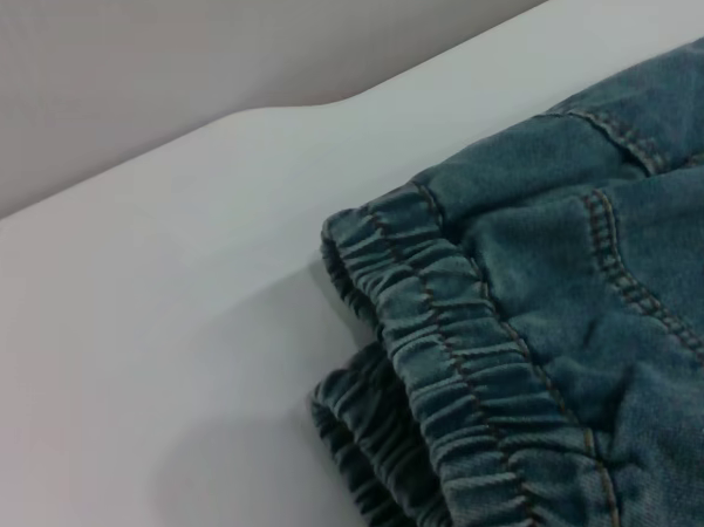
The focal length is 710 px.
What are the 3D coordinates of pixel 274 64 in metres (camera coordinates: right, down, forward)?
(-0.036, -0.093, 0.335)

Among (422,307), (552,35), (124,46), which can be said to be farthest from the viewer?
(552,35)

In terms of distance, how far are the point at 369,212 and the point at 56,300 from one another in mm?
133

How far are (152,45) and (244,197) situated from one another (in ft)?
0.236

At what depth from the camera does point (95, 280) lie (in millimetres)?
292

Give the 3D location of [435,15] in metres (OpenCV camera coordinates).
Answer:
(0.043, -0.127, 0.368)

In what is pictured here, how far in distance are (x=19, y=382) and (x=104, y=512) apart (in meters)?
0.063

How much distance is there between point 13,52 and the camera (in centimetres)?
26.5

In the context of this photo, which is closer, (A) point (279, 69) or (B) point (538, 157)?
(B) point (538, 157)

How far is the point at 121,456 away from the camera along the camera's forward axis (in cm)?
24.9

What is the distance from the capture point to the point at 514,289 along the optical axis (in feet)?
0.781

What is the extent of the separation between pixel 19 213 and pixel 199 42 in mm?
109

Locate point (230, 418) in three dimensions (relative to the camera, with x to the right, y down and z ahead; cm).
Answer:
(-4.3, 5.5, 25.5)

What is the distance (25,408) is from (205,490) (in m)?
0.076

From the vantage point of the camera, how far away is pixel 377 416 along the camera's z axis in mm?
235

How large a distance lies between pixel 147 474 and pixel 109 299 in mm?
76

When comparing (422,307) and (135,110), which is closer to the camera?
(422,307)

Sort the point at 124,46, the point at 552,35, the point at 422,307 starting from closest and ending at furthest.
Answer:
the point at 422,307 → the point at 124,46 → the point at 552,35

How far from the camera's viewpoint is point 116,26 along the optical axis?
0.919ft

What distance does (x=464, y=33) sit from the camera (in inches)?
15.29

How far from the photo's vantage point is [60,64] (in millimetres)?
279

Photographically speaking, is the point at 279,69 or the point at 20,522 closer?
the point at 20,522

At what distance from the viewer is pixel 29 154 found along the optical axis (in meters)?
0.299
